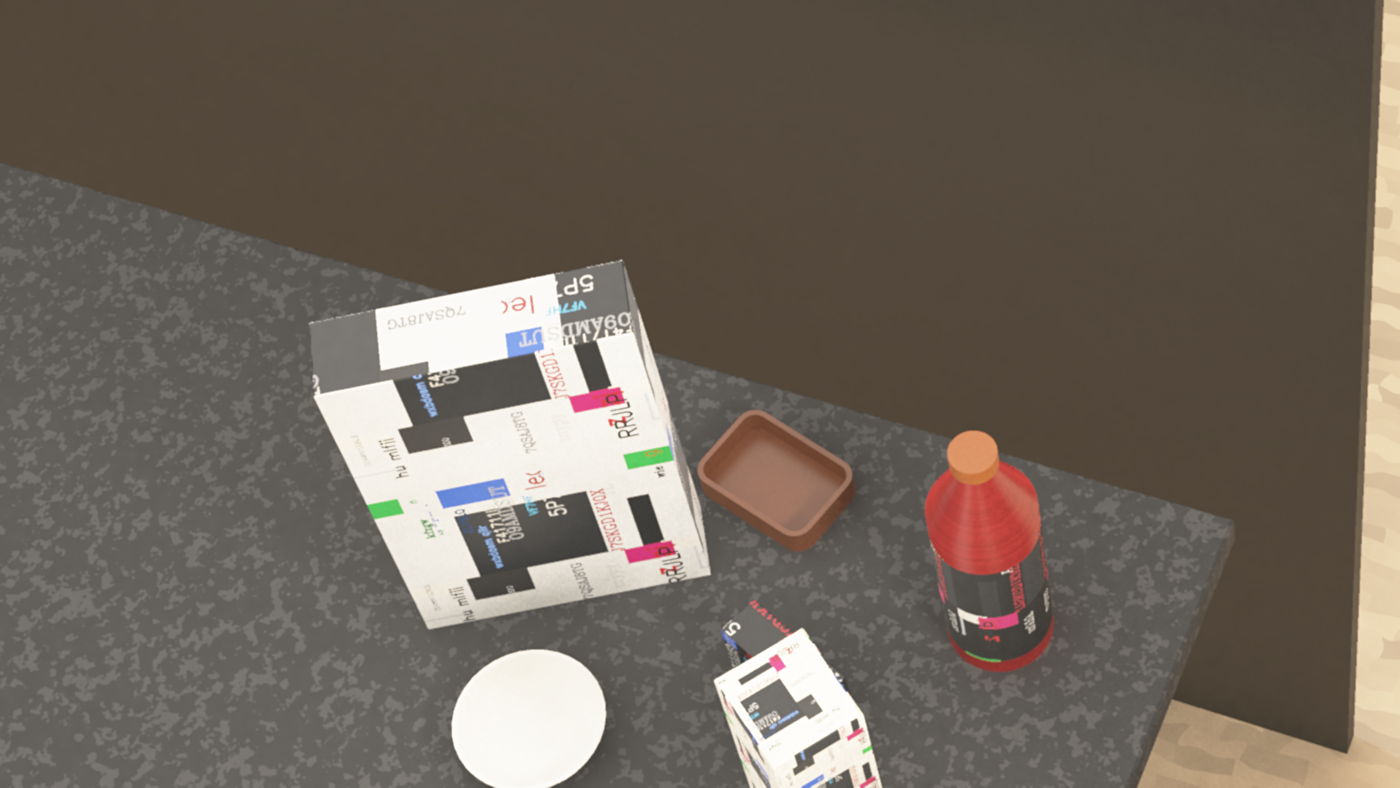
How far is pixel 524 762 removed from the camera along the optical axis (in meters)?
2.055

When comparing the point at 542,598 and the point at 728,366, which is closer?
the point at 542,598

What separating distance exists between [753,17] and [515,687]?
53.8cm

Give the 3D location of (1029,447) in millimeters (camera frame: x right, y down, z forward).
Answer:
(280, 45, 2659)

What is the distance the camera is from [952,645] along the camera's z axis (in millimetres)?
2055

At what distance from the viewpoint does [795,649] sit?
183.5 cm

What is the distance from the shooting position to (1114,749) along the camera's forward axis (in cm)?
199.8

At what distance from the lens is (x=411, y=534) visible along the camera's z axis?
201.9 centimetres

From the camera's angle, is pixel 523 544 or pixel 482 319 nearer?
pixel 482 319

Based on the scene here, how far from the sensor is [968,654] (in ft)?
6.676

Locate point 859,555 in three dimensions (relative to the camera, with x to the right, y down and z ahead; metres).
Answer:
(0.107, 0.109, 2.103)

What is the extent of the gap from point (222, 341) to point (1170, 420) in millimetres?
770

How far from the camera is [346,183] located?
277.3cm

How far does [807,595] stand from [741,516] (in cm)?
7.6

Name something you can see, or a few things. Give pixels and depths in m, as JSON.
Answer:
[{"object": "bowl", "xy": [528, 720], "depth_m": 2.071}, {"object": "tray", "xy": [777, 480], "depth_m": 2.140}]

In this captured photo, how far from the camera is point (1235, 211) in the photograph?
2.238 m

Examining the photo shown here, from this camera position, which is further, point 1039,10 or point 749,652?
point 1039,10

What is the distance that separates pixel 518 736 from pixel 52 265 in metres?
0.561
